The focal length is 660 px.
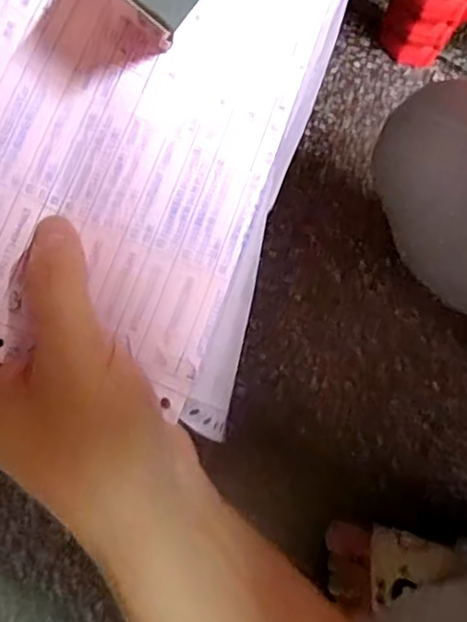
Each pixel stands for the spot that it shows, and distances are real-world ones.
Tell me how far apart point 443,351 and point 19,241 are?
556mm

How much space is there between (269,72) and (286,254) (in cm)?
43.4

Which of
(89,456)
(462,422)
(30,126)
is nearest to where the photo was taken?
(89,456)

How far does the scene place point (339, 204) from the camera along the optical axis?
0.704 m

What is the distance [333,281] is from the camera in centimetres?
70.2

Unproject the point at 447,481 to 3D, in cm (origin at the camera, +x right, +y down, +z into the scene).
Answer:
(20.2, 15.2, 67.3)

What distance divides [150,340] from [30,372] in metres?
0.043

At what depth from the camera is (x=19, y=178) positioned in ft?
0.756

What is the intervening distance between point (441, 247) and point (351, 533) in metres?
0.310

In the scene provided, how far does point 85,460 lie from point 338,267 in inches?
20.77

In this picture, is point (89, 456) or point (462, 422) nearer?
point (89, 456)

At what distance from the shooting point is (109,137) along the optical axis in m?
0.241

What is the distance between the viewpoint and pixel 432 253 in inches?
17.94

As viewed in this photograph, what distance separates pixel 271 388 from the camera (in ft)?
2.216

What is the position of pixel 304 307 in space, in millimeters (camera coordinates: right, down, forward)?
(72, -10, 696)

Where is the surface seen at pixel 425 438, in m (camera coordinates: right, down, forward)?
(0.187, 0.116, 0.685)

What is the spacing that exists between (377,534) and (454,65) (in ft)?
1.637

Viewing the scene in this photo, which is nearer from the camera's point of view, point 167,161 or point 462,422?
point 167,161

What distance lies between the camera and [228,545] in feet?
0.765

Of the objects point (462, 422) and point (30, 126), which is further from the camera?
point (462, 422)

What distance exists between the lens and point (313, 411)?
2.225 feet

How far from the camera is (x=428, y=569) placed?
0.620 metres

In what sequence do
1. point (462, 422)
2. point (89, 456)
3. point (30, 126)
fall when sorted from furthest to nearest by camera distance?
1. point (462, 422)
2. point (30, 126)
3. point (89, 456)
